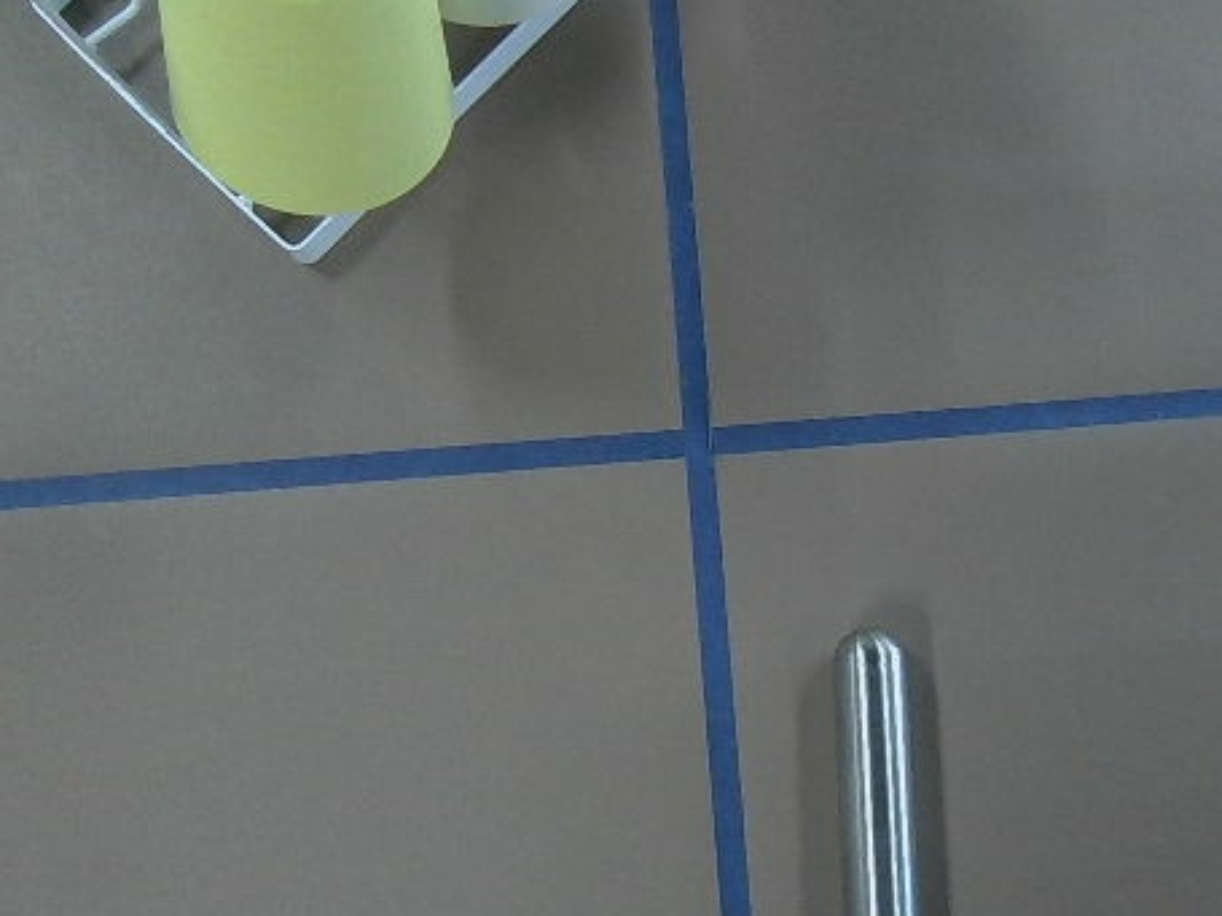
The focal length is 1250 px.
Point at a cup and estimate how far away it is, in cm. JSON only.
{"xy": [302, 30], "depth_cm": 30.2}
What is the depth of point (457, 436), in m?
0.427
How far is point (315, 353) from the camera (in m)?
0.428
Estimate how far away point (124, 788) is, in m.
0.411
